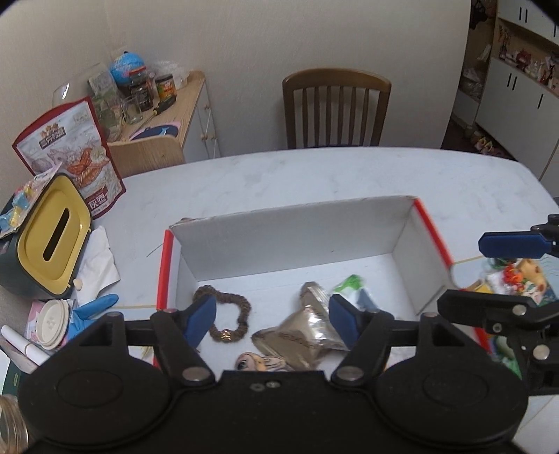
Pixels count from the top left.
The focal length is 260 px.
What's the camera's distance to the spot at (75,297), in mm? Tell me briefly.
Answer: The spot at (75,297) is at a depth of 318mm.
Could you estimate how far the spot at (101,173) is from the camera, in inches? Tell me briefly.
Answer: The spot at (101,173) lies at roughly 15.4in from the camera.
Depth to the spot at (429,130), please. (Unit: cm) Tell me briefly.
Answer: The estimated depth of the spot at (429,130) from the camera is 117.0cm.
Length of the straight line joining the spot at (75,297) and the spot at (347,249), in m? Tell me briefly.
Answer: The spot at (75,297) and the spot at (347,249) are 0.414m apart.
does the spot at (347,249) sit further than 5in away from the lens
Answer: yes
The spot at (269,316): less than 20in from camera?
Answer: yes
